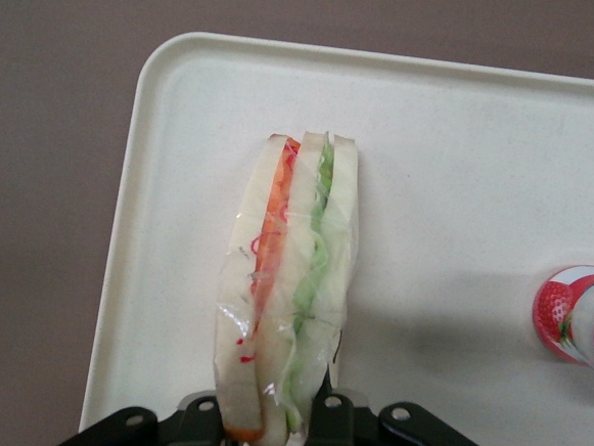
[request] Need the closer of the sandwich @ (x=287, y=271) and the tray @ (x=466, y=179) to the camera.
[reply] sandwich
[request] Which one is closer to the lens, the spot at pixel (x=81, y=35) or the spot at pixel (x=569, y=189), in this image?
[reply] spot at pixel (x=569, y=189)
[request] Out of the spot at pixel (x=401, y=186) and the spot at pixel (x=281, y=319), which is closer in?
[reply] spot at pixel (x=281, y=319)
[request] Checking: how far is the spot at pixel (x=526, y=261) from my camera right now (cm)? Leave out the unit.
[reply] 19.6
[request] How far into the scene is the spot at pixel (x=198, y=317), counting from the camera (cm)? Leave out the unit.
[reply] 21.8
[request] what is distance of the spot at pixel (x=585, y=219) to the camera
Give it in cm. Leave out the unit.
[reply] 19.3
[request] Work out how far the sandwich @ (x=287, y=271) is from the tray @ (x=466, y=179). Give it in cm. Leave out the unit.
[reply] 12.5
